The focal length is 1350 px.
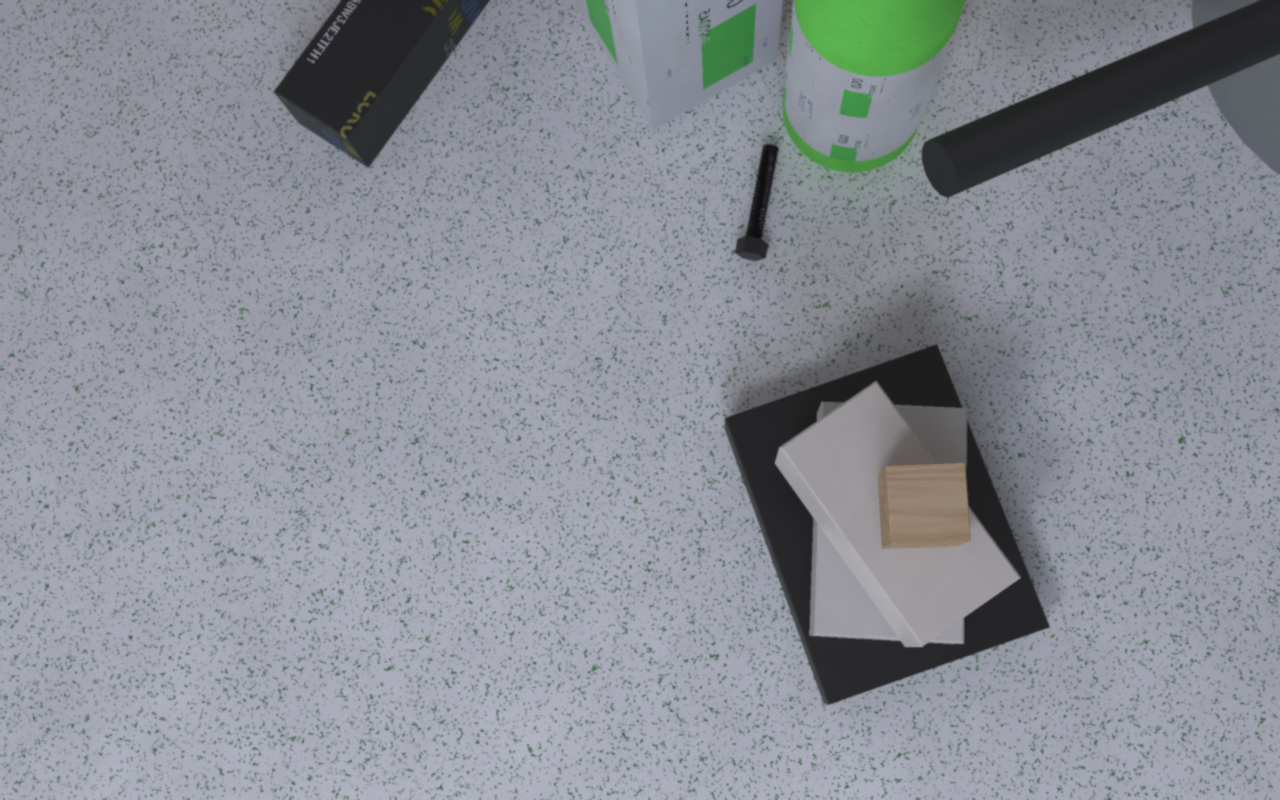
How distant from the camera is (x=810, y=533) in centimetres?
55.9

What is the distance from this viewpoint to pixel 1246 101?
1.932 ft

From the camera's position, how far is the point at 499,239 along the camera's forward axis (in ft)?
2.042

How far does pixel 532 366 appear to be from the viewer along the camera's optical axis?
0.611 m

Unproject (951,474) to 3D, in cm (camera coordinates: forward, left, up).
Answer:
(46.0, -10.7, -2.5)

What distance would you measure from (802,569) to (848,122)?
187 millimetres

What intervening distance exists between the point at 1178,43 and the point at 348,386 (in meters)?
0.373

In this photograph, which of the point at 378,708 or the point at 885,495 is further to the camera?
the point at 378,708

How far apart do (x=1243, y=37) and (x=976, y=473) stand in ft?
0.636

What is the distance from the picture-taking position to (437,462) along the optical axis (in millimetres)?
605

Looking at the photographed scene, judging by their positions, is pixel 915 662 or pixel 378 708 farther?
pixel 378 708

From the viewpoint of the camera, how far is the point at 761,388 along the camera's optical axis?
60.3 cm

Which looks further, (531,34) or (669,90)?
(531,34)

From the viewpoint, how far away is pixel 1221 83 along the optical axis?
1.976ft

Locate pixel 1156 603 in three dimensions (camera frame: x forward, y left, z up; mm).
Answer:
(575, -221, -87)

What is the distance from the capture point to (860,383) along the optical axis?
569 mm

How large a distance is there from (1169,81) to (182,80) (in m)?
0.443
